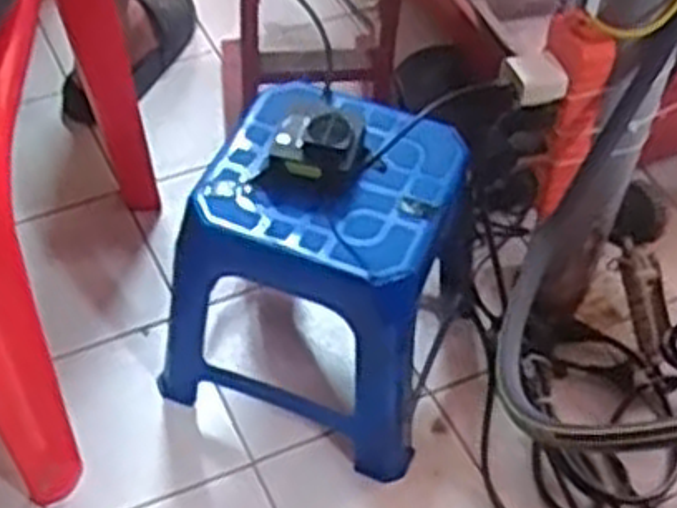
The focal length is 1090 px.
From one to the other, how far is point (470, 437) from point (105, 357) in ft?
1.285

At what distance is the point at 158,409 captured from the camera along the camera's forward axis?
3.646 ft

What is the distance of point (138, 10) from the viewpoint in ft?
4.746

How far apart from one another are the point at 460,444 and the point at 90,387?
385mm

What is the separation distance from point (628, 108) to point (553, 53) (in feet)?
0.259

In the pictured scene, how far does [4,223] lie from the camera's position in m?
0.885

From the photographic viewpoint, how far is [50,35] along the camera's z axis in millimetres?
1324

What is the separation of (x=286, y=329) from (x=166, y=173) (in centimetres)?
26.3

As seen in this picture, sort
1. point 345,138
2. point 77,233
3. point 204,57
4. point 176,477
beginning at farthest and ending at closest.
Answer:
point 204,57 → point 77,233 → point 176,477 → point 345,138

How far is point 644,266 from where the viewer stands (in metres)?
1.181

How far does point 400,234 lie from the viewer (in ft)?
3.142

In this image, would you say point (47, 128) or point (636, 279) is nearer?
point (636, 279)

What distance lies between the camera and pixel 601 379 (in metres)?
1.171

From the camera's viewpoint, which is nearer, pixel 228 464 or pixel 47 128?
pixel 228 464

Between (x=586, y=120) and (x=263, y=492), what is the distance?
47.3 cm

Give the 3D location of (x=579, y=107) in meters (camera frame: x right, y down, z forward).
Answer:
(0.213, -0.129, 0.967)

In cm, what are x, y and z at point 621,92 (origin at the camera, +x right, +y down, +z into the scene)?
(24.5, -14.0, 95.0)

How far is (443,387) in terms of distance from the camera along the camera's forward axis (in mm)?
1154

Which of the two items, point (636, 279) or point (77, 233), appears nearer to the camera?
point (636, 279)

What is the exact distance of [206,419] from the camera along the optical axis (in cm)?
111.1

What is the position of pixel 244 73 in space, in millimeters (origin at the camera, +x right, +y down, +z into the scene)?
(-118, -226, 1368)

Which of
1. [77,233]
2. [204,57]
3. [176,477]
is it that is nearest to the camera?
[176,477]

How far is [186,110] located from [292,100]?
41.3 centimetres
